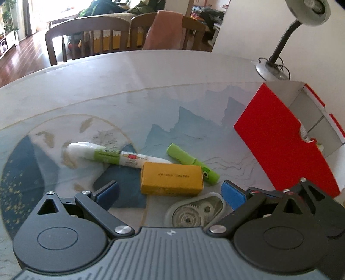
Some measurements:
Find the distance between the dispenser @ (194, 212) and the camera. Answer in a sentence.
The camera sees the dispenser @ (194, 212) at a depth of 6.9 inches.
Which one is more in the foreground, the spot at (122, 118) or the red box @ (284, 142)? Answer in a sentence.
Of the spot at (122, 118) and the red box @ (284, 142), nearest the camera position is the red box @ (284, 142).
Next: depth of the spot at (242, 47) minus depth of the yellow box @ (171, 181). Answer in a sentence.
The depth of the spot at (242, 47) exceeds that of the yellow box @ (171, 181) by 24.0 inches.
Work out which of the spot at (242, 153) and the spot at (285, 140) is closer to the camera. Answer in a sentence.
Checking the spot at (242, 153) against the spot at (285, 140), the one with less depth is the spot at (285, 140).
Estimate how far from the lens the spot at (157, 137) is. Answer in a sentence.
The camera is separated from the spot at (157, 137) by 9.5 inches.
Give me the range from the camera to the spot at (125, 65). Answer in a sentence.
The distance from the camera to the spot at (125, 65) is 13.3 inches.
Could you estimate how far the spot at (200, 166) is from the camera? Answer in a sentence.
From the viewpoint of this photo, the spot at (200, 166) is 7.5 inches away.
